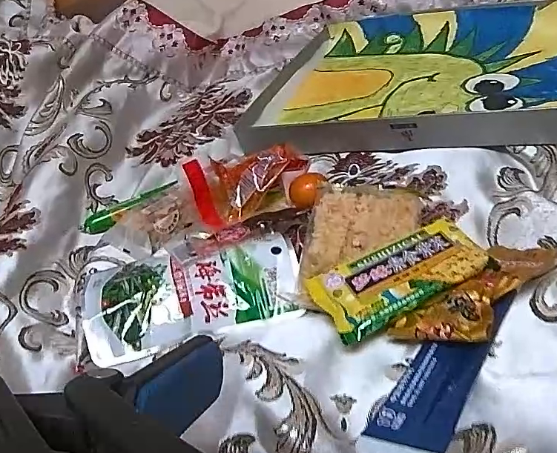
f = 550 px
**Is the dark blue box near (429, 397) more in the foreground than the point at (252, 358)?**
Yes.

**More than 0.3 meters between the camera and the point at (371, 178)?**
Yes.

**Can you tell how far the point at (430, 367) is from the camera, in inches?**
11.2 inches.

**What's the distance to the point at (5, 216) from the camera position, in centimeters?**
48.4 centimeters.

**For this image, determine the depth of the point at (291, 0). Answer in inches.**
29.2 inches.

